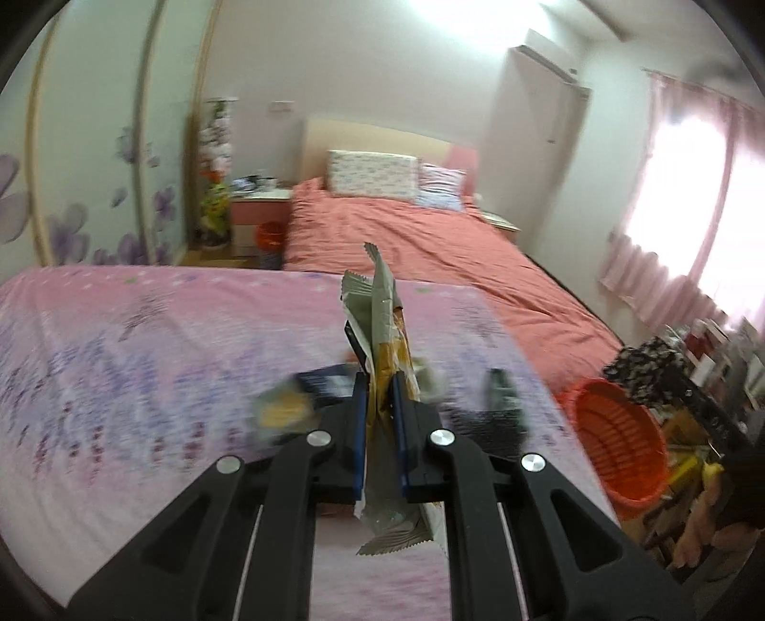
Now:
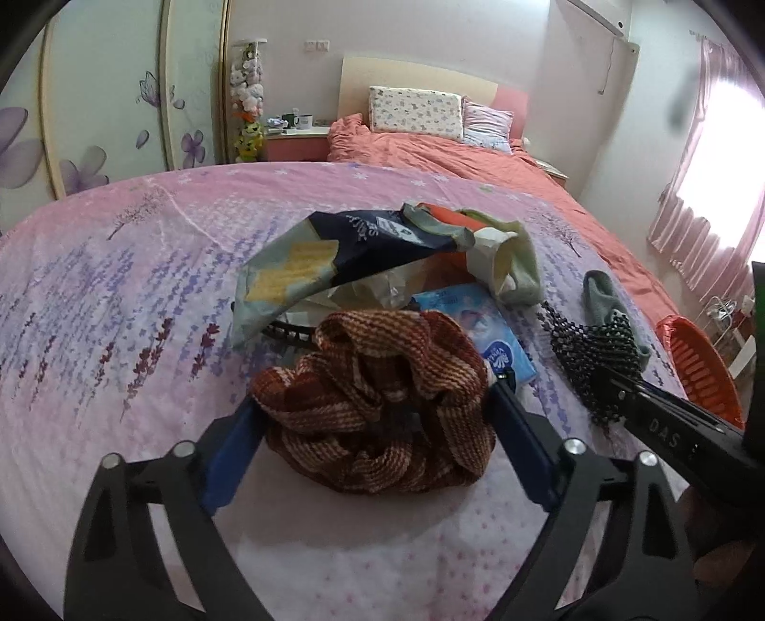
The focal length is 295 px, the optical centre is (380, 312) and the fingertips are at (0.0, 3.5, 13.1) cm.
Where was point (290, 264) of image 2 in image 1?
[281, 405]
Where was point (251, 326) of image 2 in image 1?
[266, 439]
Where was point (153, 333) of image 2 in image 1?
[191, 432]
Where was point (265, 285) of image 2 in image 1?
[271, 417]
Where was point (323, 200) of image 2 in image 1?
[290, 319]
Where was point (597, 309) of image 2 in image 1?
[493, 399]
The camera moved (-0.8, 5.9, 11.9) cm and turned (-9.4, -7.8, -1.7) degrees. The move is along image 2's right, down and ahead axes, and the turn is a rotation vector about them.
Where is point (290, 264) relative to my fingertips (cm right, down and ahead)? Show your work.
Same point in image 1: (281, 405)
Lens distortion: too large to triangulate
Estimated depth: about 12.6 cm
Right of the camera: about -4.0 cm
Down from the camera: about -2.1 cm
Offset = (right, down, depth) - fingertips = (-4.0, -2.1, 12.6) - (0.0, 3.5, 13.1) = (-4.0, -5.6, -0.5) cm
Between the fingers? no
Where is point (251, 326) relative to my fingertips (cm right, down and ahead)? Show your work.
Same point in image 1: (266, 439)
Lens distortion: too large to triangulate
Estimated depth: about 11.5 cm
Right of the camera: about -5.4 cm
Down from the camera: about 0.6 cm
Offset = (right, down, depth) - fingertips = (-5.4, 0.6, 11.5) - (0.0, 3.5, 13.1) = (-5.4, -2.9, -1.6) cm
Between the fingers? no
